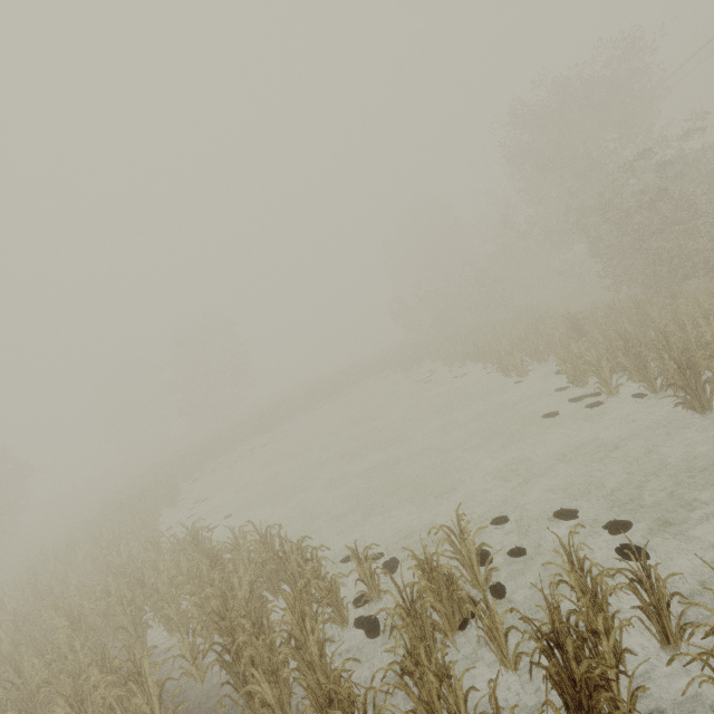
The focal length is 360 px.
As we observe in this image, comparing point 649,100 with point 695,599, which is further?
point 649,100

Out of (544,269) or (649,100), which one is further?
(544,269)

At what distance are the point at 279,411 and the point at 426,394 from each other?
45.9 ft

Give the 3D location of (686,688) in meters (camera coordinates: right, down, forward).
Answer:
(3.09, 3.11, 3.35)

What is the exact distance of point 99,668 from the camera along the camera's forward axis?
6520 mm

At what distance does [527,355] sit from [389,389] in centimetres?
1125

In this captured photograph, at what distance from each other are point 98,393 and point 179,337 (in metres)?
19.1

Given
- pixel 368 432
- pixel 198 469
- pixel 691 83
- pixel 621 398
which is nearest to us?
pixel 621 398

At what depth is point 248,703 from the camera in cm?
584

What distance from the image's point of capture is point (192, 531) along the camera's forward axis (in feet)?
38.4

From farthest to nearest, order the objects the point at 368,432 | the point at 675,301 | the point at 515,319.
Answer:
the point at 515,319, the point at 368,432, the point at 675,301

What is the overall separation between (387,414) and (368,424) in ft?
4.28

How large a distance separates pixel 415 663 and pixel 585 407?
31.3 ft

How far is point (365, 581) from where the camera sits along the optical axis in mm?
7426

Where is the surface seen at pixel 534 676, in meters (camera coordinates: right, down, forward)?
(2.52, 4.53, 5.05)

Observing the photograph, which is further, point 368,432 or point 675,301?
point 368,432

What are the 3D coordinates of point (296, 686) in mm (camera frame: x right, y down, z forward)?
(-1094, 5930, 6422)

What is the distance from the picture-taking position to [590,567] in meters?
4.70

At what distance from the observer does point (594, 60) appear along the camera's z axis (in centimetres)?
2080

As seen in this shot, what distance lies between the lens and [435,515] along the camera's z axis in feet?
32.8

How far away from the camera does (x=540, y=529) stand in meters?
7.86
